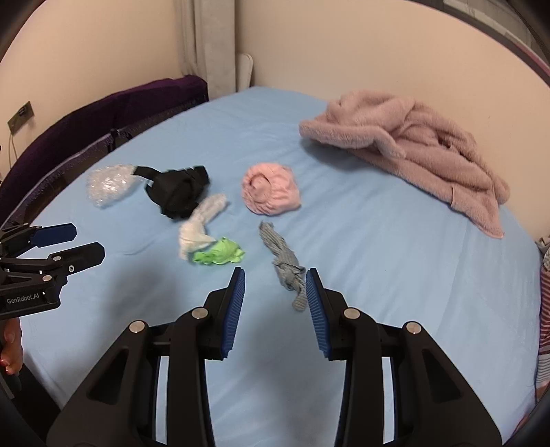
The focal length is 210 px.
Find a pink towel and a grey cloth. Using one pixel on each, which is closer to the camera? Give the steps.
Pink towel: at (396, 134), depth ≈ 37.6 cm
Grey cloth: at (289, 270), depth ≈ 25.4 cm
Compare the depths: 25.4 < 37.6
Closer: grey cloth
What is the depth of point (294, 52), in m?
0.637
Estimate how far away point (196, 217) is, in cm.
30.2
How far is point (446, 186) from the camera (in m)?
0.347
